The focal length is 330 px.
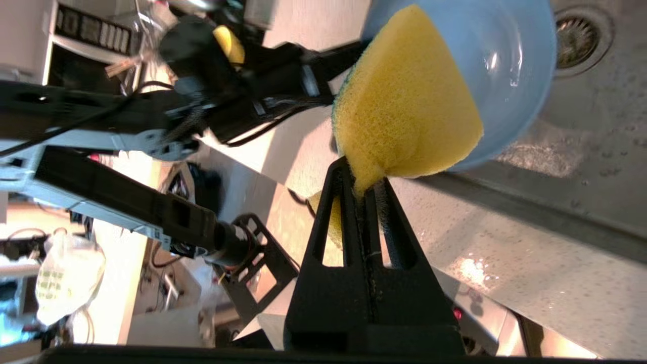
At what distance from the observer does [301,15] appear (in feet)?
2.20

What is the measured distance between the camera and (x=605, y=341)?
0.31 metres

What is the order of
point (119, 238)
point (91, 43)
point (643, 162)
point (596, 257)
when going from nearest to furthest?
point (596, 257) → point (643, 162) → point (91, 43) → point (119, 238)

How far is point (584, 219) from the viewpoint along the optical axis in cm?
51.7

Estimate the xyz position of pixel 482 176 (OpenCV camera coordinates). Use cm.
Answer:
(31.1, -1.8, 63.3)

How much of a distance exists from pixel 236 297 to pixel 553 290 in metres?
0.58

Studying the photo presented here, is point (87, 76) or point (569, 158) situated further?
point (87, 76)

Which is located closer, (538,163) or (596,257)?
(596,257)

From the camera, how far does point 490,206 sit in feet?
1.32

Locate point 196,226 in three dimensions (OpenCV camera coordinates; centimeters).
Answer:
(-22.9, 7.4, 58.2)

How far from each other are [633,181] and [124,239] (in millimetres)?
1648

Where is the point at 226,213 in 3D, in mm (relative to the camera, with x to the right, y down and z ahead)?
(-771, 220, 2546)

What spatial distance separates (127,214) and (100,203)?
1.59 inches

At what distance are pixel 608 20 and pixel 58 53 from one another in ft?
4.97

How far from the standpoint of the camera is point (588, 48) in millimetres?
535

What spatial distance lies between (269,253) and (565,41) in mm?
689

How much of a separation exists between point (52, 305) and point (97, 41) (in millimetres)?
1241

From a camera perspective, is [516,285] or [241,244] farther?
[241,244]

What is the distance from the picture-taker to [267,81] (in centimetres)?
33.8

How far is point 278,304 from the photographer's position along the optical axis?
63.8 cm

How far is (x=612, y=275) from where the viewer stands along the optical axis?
0.32 metres

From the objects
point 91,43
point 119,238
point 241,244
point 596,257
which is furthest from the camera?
point 119,238

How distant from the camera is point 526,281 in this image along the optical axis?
14.30 inches
